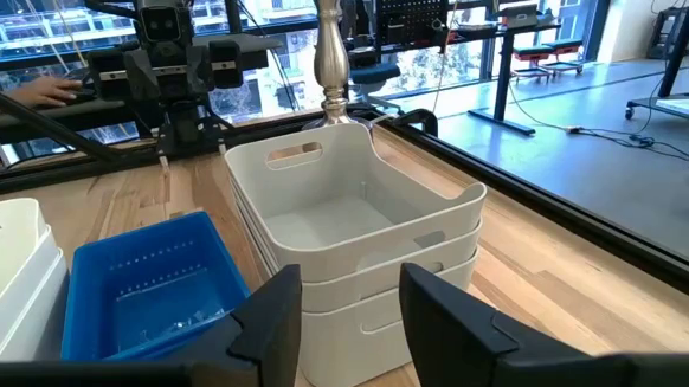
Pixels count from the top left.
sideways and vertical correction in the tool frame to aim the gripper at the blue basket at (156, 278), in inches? 6.7 to the left, 5.5 down
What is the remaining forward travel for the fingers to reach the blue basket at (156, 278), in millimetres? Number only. 243
